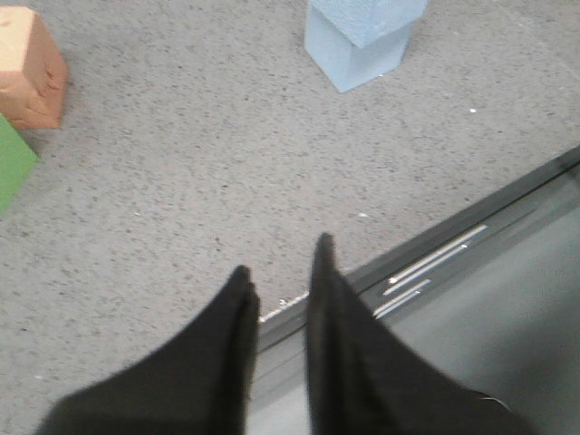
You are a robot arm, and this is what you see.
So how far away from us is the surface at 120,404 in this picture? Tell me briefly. The z-distance from the camera to the surface at 120,404 is 6.0 centimeters.
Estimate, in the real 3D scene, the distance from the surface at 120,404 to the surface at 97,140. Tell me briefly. As the crow flies, the surface at 120,404 to the surface at 97,140 is 31.4 centimeters.
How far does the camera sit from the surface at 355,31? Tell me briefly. The distance between the lens and the surface at 355,31 is 31.4 centimeters.
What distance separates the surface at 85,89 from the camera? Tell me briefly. The surface at 85,89 lies at roughly 36.1 centimeters from the camera.
